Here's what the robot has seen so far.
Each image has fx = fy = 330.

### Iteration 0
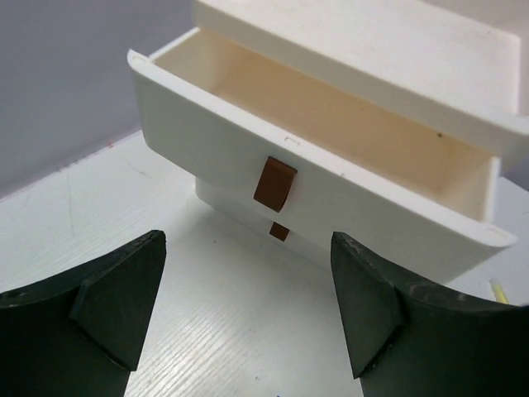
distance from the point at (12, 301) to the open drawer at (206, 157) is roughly 18cm
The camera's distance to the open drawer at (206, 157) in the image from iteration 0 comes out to 24cm.

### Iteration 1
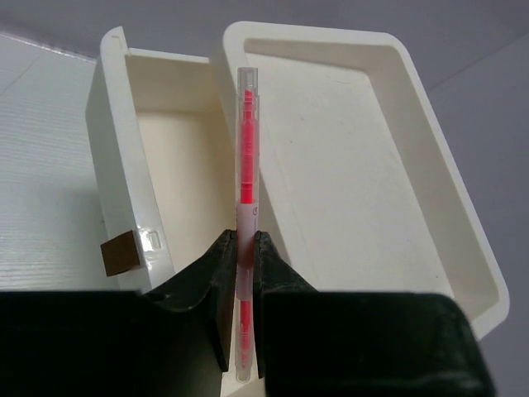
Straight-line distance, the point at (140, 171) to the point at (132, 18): 30cm.
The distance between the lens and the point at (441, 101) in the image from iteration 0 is 20cm.

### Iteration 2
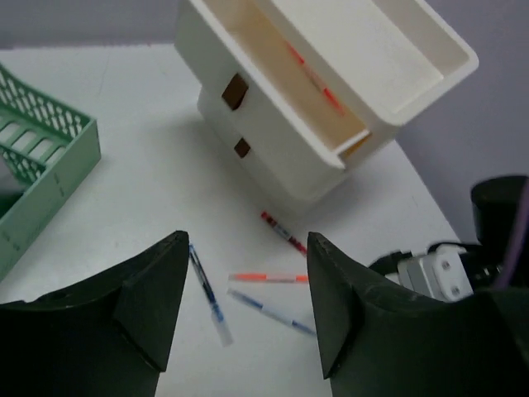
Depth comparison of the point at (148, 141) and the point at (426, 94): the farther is the point at (148, 141).

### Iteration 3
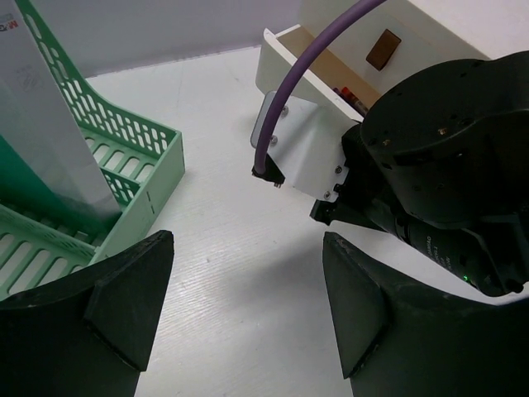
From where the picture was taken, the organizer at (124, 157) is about 45cm away.
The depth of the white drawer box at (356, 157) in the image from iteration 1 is 27cm.

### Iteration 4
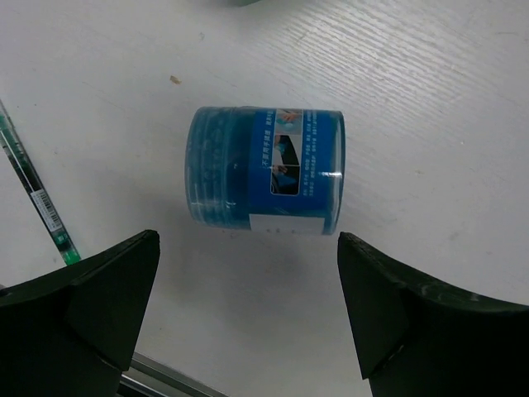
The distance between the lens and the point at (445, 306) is 6cm.
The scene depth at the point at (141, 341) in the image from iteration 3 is 11cm.
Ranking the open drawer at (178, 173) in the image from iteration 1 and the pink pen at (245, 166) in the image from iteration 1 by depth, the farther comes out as the open drawer.
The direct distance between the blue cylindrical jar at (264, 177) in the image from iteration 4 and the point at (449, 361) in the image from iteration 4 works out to 10cm.
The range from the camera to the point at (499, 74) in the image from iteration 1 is 49cm.
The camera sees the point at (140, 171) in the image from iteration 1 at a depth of 18cm.
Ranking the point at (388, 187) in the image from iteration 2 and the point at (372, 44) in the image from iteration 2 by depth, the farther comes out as the point at (388, 187) in the image from iteration 2.
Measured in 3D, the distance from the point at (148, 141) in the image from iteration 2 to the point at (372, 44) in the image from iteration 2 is 35cm.
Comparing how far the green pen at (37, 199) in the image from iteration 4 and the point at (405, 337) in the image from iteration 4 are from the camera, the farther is the green pen at (37, 199) in the image from iteration 4.
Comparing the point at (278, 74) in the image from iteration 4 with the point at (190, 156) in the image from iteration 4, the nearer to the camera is the point at (190, 156) in the image from iteration 4.
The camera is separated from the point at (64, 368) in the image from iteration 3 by 7cm.
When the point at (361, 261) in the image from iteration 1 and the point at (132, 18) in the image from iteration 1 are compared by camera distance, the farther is the point at (132, 18) in the image from iteration 1.
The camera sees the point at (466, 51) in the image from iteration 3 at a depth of 28cm.
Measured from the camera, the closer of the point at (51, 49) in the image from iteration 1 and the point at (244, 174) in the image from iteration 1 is the point at (244, 174) in the image from iteration 1.
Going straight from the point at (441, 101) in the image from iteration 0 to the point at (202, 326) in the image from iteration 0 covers 30cm.
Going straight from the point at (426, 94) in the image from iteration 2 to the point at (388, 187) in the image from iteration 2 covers 31cm.
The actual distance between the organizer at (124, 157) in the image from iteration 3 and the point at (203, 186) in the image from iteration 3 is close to 12cm.
